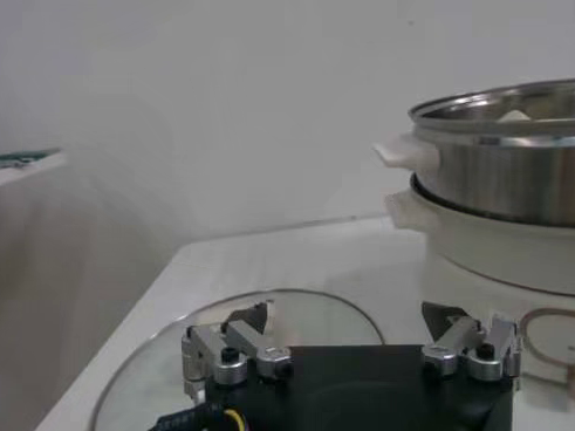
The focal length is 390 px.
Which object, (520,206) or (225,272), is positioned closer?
(520,206)

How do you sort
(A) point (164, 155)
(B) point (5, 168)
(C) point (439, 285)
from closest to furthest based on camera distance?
1. (C) point (439, 285)
2. (B) point (5, 168)
3. (A) point (164, 155)

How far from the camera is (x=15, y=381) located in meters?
0.928

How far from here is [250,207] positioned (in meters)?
0.741

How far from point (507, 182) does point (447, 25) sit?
459 mm

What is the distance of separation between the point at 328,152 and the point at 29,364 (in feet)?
2.667

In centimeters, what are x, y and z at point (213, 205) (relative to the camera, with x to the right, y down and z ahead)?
(-13.7, -1.8, 74.4)

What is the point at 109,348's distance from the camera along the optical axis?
1.573ft

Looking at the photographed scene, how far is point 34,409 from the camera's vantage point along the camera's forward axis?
0.957 metres

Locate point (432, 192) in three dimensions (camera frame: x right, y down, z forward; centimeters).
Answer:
(13.2, -2.1, 33.8)

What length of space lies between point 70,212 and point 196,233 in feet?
0.779

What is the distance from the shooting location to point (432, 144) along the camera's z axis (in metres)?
0.312

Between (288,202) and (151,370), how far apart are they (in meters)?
0.393

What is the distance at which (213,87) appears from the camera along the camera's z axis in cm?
66.9

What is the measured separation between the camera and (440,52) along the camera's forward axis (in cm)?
61.7

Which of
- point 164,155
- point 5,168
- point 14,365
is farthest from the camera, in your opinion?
point 14,365

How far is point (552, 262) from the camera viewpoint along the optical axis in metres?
0.256

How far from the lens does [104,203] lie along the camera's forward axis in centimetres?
75.8

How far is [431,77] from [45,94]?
2.164 ft

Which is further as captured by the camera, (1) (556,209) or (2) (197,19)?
(2) (197,19)

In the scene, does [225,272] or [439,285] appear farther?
[225,272]

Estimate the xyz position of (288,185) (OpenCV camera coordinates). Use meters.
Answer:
(0.004, -0.055, 0.721)

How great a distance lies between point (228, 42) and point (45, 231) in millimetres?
506
